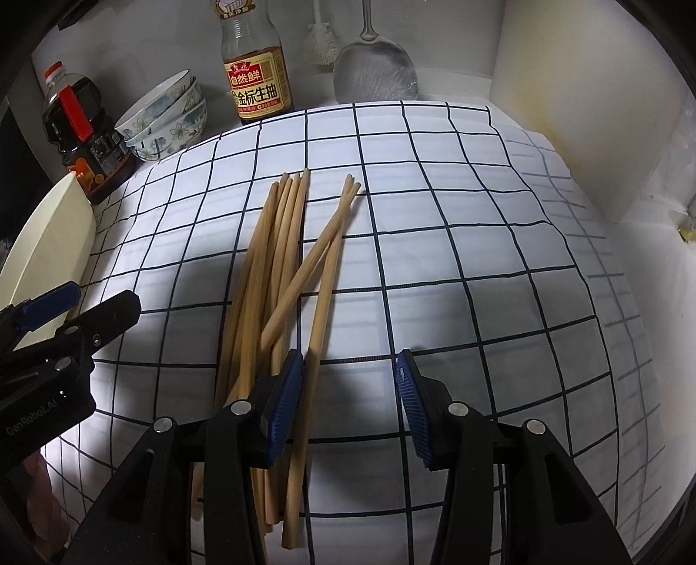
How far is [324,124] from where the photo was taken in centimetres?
21.5

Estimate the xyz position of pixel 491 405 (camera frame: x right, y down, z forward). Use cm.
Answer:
(7.0, 5.4, 11.2)

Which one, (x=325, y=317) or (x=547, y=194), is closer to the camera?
(x=325, y=317)

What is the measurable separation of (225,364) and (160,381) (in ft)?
0.174

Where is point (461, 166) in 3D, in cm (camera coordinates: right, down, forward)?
(9.5, -11.1, 19.6)

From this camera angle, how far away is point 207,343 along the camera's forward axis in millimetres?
138

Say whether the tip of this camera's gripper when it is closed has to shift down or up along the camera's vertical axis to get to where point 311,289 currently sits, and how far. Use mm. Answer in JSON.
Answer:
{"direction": "up", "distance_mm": 41}

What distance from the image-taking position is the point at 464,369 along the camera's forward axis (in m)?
0.123

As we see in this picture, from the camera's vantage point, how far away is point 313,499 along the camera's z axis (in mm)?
98

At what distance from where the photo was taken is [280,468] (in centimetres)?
10.4

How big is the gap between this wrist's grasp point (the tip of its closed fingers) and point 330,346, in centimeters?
1.6

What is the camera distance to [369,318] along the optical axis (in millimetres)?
140

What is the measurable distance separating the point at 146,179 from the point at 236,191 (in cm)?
14.4

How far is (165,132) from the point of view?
0.664 ft

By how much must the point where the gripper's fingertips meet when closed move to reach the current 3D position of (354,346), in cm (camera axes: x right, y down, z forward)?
(0.1, -1.1, 0.4)

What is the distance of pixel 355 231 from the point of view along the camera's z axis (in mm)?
168

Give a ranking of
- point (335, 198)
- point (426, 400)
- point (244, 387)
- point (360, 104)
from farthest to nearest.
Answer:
point (360, 104), point (335, 198), point (244, 387), point (426, 400)

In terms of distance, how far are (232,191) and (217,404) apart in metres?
0.170

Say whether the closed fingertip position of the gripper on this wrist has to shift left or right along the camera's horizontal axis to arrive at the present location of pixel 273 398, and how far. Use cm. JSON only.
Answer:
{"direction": "left", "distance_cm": 2.7}

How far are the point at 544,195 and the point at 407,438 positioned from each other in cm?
22.3

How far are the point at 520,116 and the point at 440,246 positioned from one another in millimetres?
283

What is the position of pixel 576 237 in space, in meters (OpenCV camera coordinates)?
(0.184, -0.048, 0.156)

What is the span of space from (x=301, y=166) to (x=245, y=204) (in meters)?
0.058

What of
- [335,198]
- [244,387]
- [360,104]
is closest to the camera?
[244,387]

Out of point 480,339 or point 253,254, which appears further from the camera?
point 253,254

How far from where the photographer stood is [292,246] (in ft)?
0.529

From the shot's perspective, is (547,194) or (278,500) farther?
(547,194)
